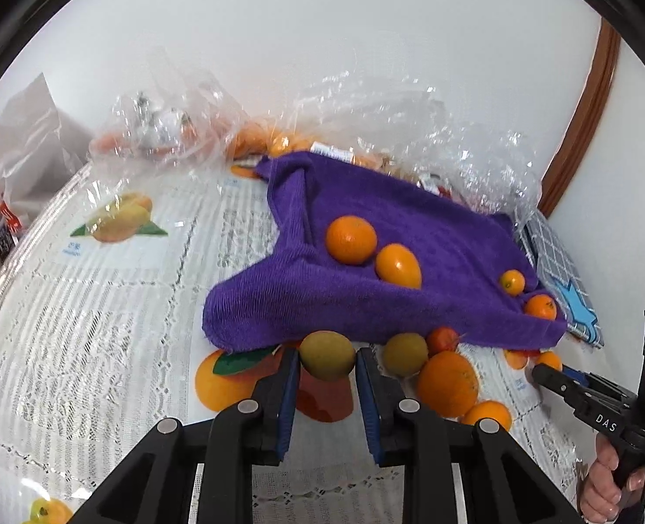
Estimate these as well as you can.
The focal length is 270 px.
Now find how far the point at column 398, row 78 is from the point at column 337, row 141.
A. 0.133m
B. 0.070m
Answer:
A
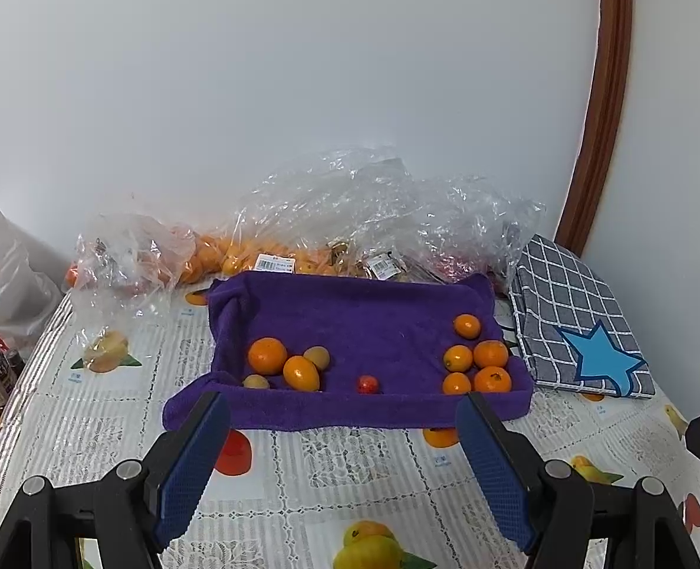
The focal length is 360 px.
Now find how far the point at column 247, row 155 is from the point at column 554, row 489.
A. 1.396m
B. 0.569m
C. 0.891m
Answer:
B
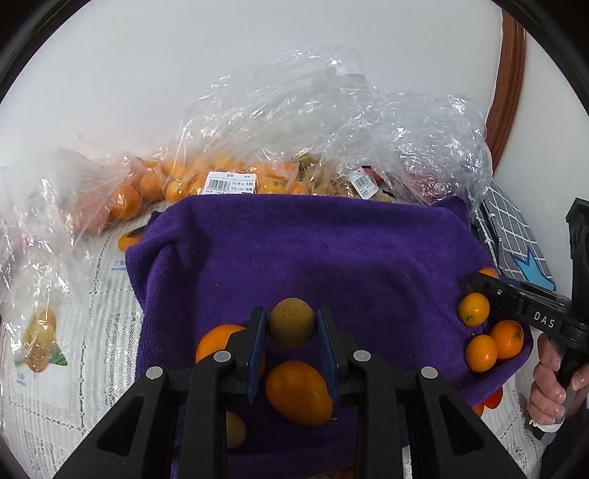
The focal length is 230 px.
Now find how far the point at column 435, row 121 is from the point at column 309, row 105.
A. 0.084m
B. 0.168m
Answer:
B
